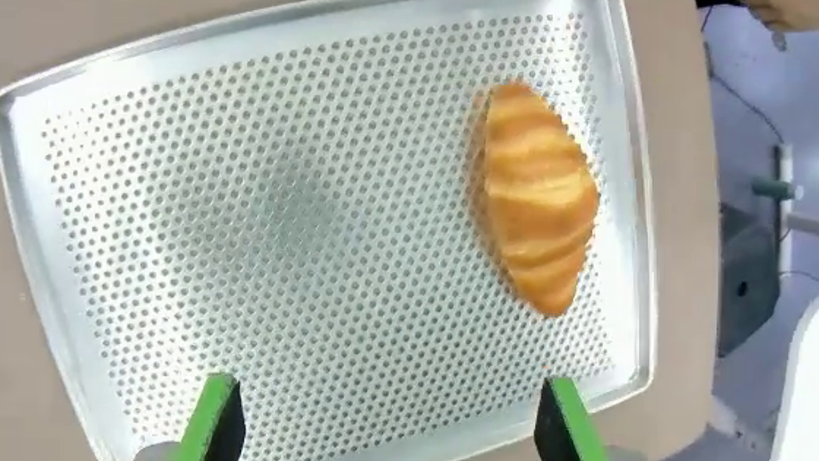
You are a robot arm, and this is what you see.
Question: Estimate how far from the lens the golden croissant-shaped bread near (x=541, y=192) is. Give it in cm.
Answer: Roughly 28.1 cm from the viewpoint.

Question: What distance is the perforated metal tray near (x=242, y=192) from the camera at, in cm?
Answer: 29.6 cm from the camera.

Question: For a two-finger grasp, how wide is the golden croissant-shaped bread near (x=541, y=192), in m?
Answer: 0.064 m, roughly.

